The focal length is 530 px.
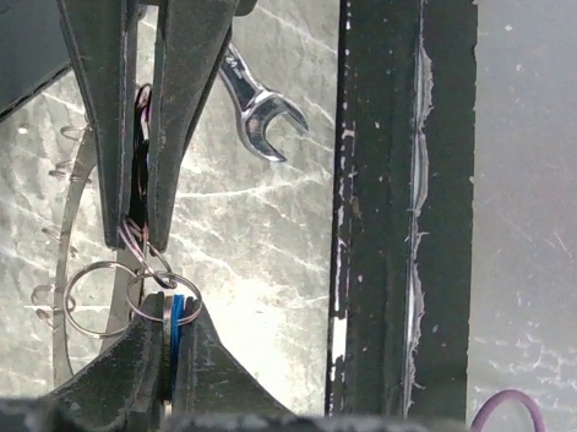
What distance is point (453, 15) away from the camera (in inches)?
17.85

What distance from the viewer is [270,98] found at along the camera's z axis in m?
0.39

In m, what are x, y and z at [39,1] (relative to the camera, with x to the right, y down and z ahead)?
(-0.154, -0.133, 0.312)

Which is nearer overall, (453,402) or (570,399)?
(453,402)

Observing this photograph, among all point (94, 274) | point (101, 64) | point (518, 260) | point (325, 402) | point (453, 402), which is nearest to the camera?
point (101, 64)

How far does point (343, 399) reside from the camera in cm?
40.6

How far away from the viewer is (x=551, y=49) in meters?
0.49

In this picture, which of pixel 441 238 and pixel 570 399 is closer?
pixel 441 238

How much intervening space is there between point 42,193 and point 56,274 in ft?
0.18

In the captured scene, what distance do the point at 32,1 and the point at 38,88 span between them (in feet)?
0.17

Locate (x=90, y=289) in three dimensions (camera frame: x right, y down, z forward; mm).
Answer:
(-134, 49, 339)

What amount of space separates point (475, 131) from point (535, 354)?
19.3 centimetres

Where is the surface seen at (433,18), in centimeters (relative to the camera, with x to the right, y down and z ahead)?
(11.0, -15.4, 44.6)

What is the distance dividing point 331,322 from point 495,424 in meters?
0.17

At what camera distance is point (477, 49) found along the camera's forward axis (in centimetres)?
46.1

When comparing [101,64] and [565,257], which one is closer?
[101,64]

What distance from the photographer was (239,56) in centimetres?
38.1

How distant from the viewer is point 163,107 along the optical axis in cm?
12.5

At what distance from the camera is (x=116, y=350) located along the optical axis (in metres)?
0.09

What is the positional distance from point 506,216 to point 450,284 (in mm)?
78

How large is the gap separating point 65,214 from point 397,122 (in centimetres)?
26.0

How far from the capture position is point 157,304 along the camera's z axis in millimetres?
126

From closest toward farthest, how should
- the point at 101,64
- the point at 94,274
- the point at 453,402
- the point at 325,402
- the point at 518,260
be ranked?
the point at 101,64 < the point at 94,274 < the point at 325,402 < the point at 453,402 < the point at 518,260
